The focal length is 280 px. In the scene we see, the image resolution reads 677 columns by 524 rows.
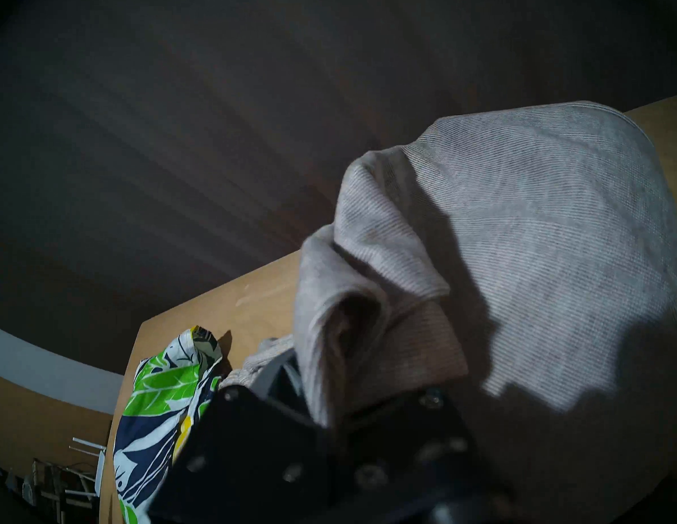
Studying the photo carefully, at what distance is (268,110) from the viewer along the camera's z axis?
71.7 centimetres

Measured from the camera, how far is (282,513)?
0.045 m

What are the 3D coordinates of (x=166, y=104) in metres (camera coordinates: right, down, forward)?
(-0.484, -0.446, 0.696)

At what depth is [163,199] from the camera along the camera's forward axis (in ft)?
3.330

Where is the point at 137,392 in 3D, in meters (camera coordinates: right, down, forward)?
(-0.288, 0.188, 0.350)

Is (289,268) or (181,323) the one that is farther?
(181,323)

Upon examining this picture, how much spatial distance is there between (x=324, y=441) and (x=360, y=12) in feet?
2.336

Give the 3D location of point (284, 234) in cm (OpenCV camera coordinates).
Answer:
(-22.8, -11.7, 117.3)

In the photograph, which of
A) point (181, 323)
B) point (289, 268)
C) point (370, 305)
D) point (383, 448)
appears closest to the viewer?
point (383, 448)

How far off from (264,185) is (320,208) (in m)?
0.219

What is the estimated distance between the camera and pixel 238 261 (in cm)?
136.5

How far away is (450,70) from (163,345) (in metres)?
0.855

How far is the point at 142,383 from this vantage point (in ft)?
1.156

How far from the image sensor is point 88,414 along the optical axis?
3.681 feet

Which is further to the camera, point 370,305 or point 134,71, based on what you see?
point 134,71

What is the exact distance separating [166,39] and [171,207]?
646mm

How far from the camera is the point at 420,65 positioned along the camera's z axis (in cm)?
58.9

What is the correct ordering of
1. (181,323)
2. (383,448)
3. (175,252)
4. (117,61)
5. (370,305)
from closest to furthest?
(383,448), (370,305), (181,323), (117,61), (175,252)

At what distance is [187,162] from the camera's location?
0.869m

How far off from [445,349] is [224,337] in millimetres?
333

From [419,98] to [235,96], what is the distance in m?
0.476

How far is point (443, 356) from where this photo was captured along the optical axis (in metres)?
0.091

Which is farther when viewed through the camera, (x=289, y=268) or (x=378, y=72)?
(x=378, y=72)
